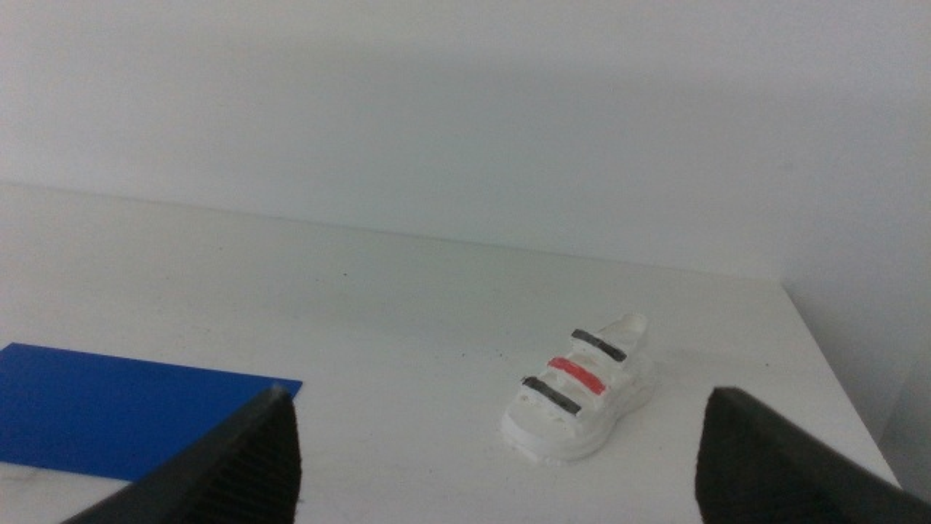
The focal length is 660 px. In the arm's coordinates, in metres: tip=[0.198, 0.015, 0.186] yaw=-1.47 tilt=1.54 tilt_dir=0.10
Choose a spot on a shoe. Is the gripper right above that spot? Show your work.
Shoe: pixel (578, 393)
Going straight down, the gripper lands: below the image
Gap right in the image: about 0.067 m
Gap up in the image: about 0.223 m
Image right, in the arm's axes = (cos(yaw), sin(yaw)) = (cos(-1.47), sin(-1.47)) = (0.101, -0.995)
Image up, in the arm's axes = (-sin(yaw), cos(yaw)) = (0.995, 0.101)
Move = gap right * image right + gap up * image up = 0.067 * (0.101, -0.995) + 0.223 * (0.995, 0.101) = (0.229, -0.044) m
Target = tip + move = (0.198, 0.015) + (0.229, -0.044) = (0.427, -0.029) m
Length of the move = sqrt(0.229^2 + (-0.044)^2) = 0.233 m
Lined up (within 0.02 m)? 0.233 >= 0.02, so no
